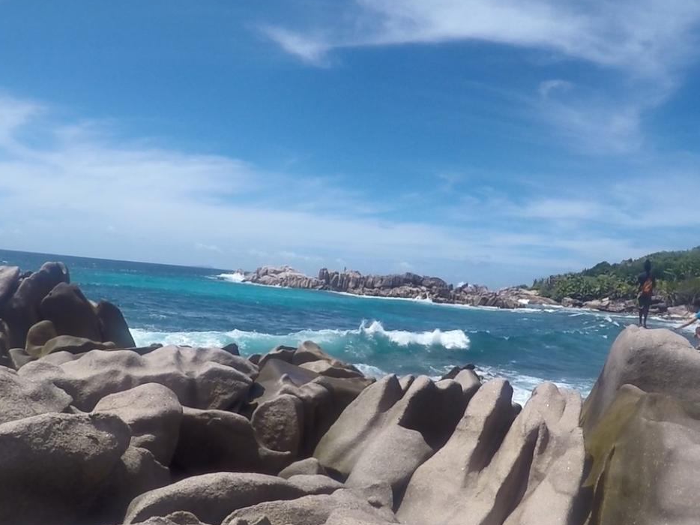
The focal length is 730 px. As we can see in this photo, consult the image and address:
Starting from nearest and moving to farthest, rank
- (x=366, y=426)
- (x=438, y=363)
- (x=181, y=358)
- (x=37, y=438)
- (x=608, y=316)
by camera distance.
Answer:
(x=37, y=438), (x=366, y=426), (x=181, y=358), (x=438, y=363), (x=608, y=316)

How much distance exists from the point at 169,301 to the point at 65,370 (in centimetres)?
3545

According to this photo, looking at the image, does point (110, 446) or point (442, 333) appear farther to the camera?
point (442, 333)

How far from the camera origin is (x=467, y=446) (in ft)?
18.4

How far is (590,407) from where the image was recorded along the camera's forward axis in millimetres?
6753

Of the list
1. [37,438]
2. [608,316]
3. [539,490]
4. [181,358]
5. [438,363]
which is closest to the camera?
[37,438]

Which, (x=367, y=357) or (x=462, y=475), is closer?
(x=462, y=475)

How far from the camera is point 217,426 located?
531 centimetres

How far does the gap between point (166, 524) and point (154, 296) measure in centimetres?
4311

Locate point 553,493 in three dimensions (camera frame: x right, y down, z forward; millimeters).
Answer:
(1320, 1501, 4731)

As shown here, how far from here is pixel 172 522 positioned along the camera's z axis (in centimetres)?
316

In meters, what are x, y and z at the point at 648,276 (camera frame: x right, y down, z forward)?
(5.00, 0.23, 12.27)

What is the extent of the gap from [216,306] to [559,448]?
37.6 m

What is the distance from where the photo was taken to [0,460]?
3.35 meters

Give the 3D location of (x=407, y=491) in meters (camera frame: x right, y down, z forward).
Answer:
(0.42, 1.66, 5.28)

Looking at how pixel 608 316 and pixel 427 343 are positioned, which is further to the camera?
pixel 608 316

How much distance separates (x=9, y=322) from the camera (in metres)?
11.5

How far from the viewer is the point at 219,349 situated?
339 inches

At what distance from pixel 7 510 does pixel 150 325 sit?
2392 cm

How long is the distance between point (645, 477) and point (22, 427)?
3.75 meters

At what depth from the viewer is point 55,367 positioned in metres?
6.39

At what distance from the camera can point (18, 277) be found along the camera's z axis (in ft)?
40.7

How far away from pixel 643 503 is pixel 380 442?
203cm
